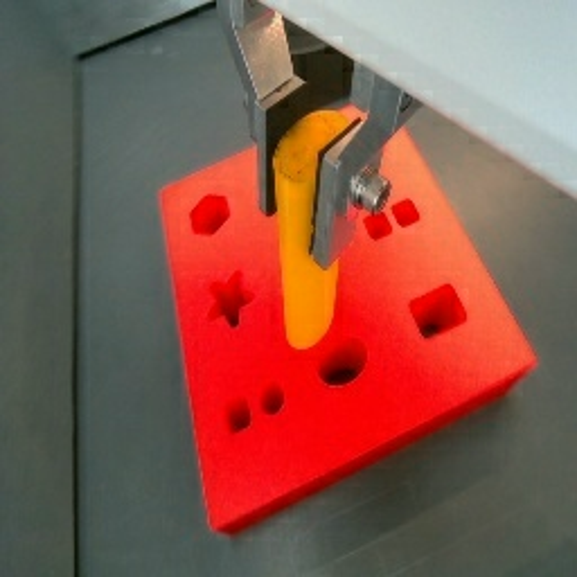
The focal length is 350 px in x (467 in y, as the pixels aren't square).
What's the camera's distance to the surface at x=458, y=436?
26.4 cm

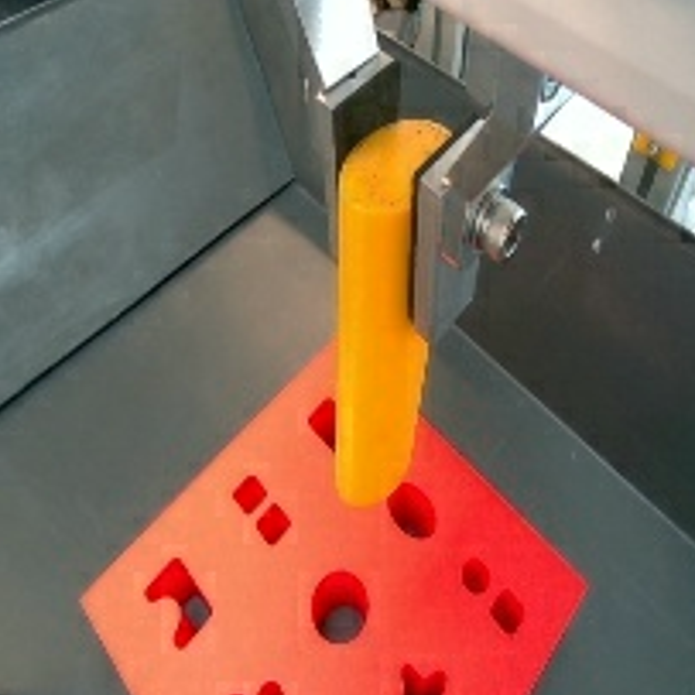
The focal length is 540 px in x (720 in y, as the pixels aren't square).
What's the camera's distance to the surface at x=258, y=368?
48.0 cm

